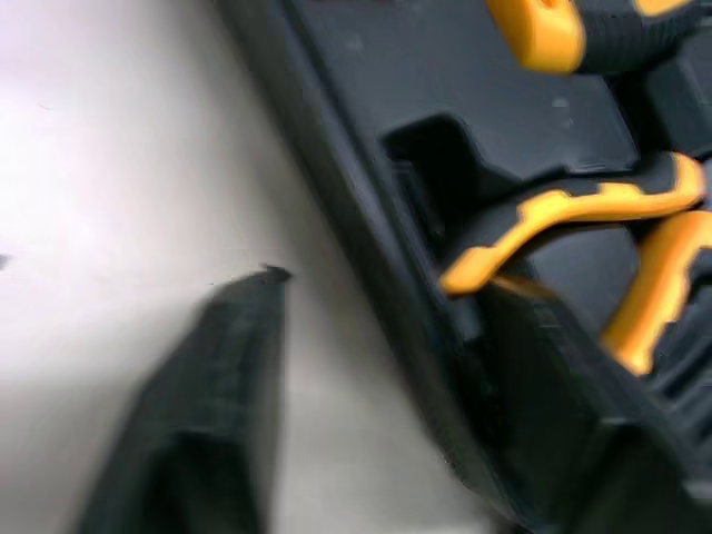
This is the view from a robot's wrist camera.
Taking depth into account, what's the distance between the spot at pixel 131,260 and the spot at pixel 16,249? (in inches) 0.9in
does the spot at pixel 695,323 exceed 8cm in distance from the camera Yes
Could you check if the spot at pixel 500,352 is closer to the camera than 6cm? No
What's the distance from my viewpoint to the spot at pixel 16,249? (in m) 0.087m
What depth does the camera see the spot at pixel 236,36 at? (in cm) 10.1cm
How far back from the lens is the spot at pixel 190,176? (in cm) 9.8cm
